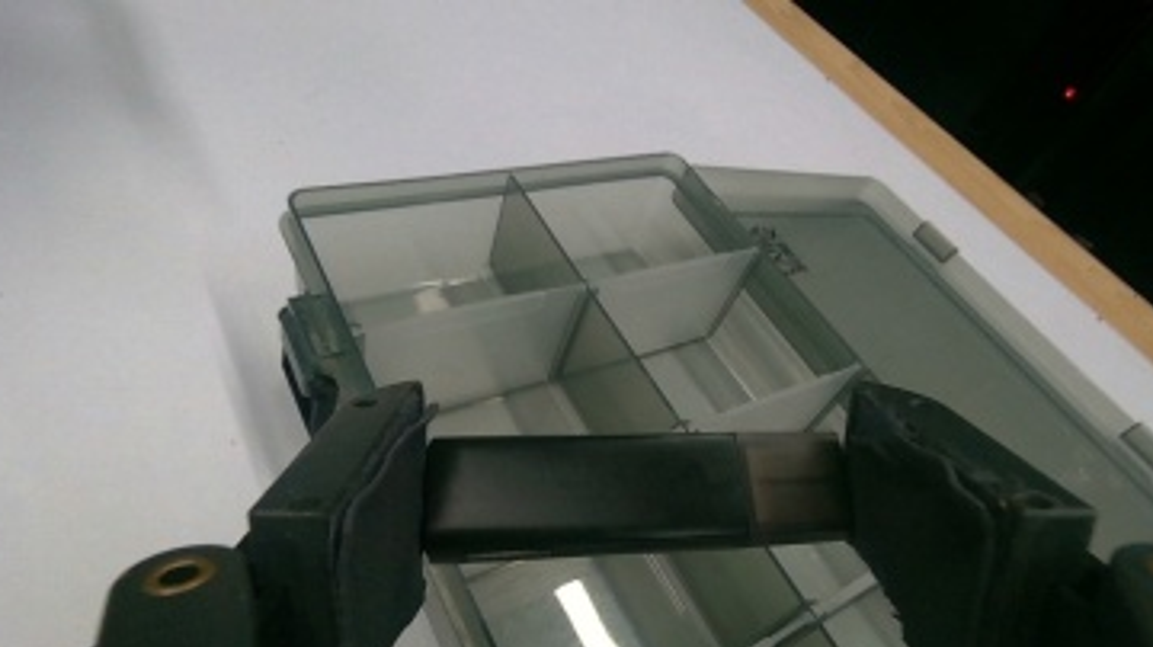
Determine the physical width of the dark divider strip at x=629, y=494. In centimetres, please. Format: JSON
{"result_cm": 1.4}
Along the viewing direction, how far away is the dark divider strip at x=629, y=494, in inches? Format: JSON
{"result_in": 3.3}
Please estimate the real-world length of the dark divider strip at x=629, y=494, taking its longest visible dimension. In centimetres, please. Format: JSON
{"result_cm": 5.1}
